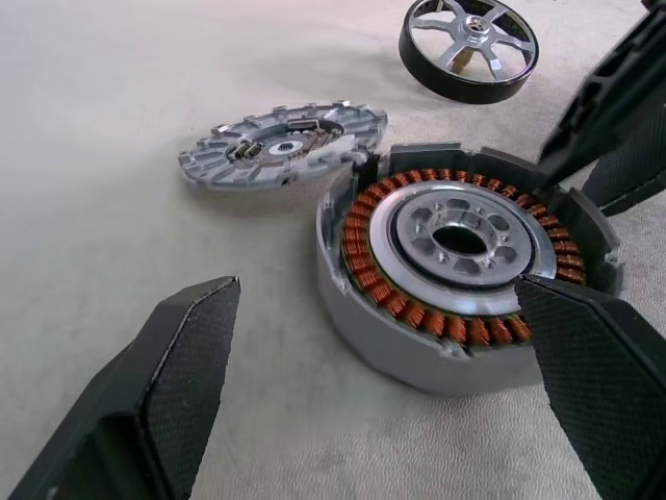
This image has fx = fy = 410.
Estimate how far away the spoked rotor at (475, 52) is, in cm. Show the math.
Actual size ≈ 6.5 cm
Edge pixels: (400, 52), (538, 52)
Size in the image = 538 - 400 = 138 px
Depth = focal length · actual size / size in the image = 410 · 6.5 / 138 = 19.3 cm
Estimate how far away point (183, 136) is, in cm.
16.3
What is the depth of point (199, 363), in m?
0.077
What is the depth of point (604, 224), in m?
0.114
